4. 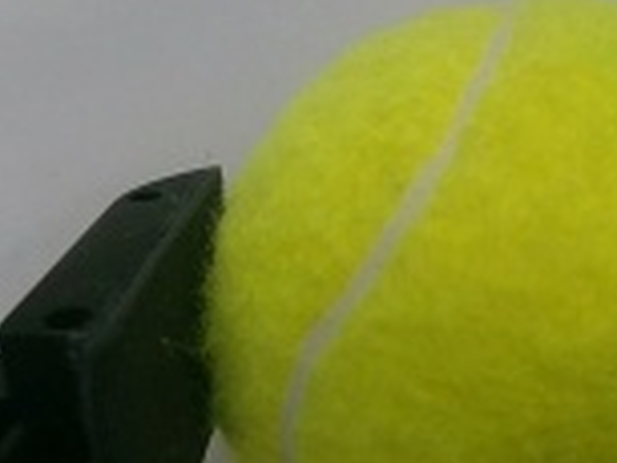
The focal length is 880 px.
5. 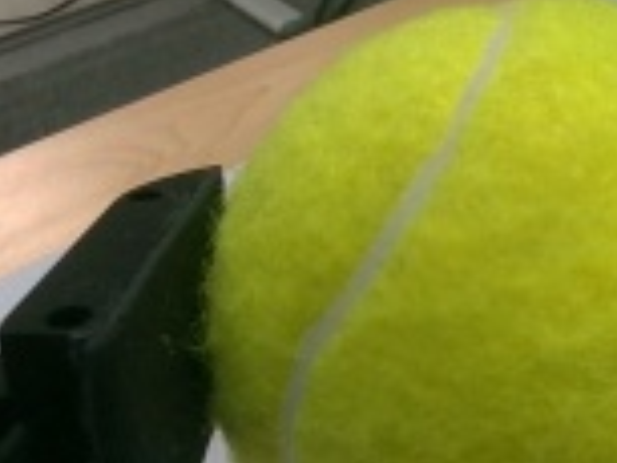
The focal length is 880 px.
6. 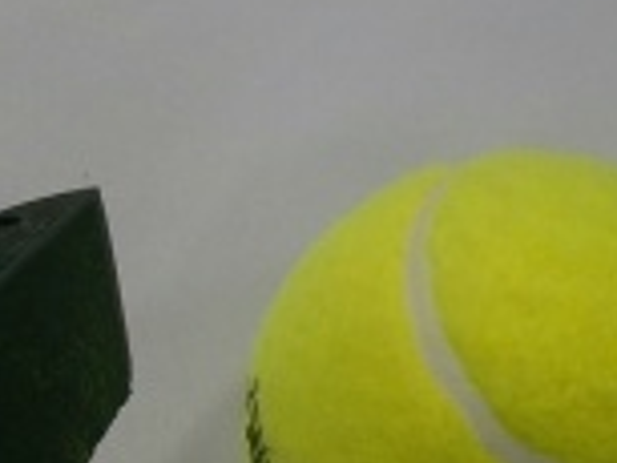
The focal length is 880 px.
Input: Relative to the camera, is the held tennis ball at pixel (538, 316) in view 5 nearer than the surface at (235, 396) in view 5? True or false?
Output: true
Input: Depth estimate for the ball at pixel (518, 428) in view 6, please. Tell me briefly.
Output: 0.076 m from the camera.
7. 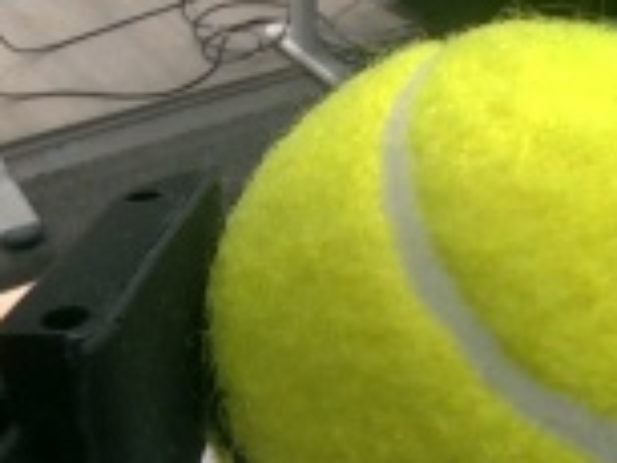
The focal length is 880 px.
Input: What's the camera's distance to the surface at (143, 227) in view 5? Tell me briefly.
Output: It's roughly 0.099 m from the lens.
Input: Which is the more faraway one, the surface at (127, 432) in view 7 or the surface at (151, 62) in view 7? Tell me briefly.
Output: I'd go with the surface at (151, 62) in view 7.
